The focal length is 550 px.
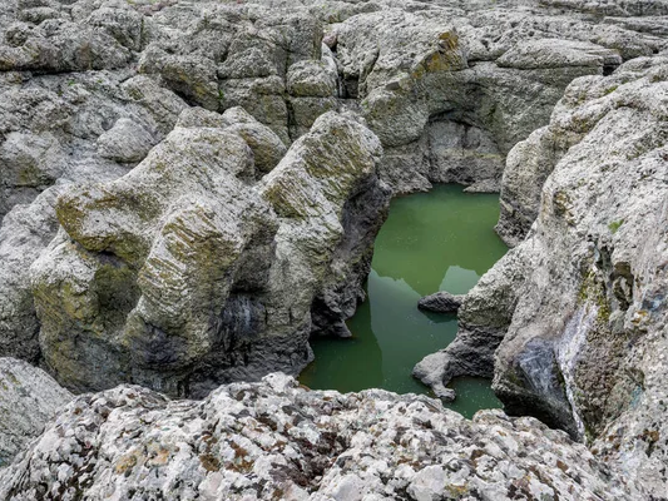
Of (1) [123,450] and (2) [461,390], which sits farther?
(2) [461,390]

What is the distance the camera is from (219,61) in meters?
24.0

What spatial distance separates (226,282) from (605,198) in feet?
21.4

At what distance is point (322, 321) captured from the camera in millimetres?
14522

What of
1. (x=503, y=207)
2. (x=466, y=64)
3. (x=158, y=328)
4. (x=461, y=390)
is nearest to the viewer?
(x=158, y=328)

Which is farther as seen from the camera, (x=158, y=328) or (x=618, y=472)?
(x=158, y=328)

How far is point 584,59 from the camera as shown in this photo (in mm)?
23434

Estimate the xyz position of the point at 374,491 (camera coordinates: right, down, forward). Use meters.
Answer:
(0.27, 1.64, 3.71)

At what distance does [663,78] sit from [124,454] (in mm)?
15053

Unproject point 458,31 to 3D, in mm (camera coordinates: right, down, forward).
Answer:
(6266, -11038, 27503)

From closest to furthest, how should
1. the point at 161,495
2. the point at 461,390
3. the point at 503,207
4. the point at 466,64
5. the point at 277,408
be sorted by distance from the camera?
the point at 161,495
the point at 277,408
the point at 461,390
the point at 503,207
the point at 466,64

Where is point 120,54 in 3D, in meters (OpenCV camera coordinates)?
(-8.89, -8.18, 22.95)

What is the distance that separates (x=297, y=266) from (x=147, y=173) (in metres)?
3.86

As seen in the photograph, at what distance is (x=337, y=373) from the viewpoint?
13336 millimetres

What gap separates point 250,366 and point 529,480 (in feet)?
30.3

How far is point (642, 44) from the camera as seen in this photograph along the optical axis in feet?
83.1

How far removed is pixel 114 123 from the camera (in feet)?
61.3

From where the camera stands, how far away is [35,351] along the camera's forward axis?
1137 cm

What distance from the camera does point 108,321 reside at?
10684 millimetres

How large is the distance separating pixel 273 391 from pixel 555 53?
78.5ft

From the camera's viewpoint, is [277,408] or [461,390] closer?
[277,408]

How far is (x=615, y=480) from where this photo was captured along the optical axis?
4357 millimetres

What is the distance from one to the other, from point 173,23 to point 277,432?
105 feet
